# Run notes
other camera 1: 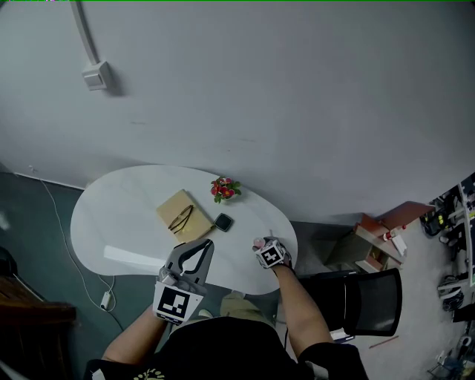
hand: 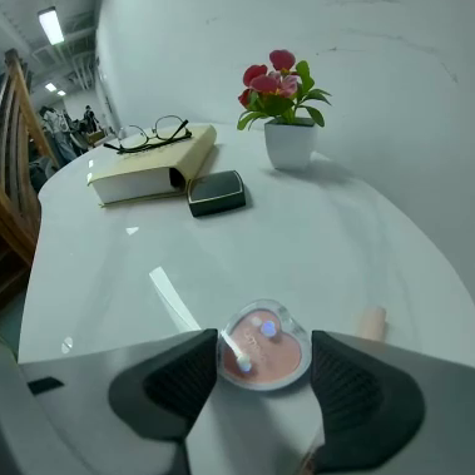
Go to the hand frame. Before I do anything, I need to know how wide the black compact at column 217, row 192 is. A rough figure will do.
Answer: approx. 7 centimeters
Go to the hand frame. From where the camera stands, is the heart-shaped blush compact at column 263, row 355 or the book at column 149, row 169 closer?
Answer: the heart-shaped blush compact
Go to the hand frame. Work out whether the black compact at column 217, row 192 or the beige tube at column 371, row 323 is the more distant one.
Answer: the black compact
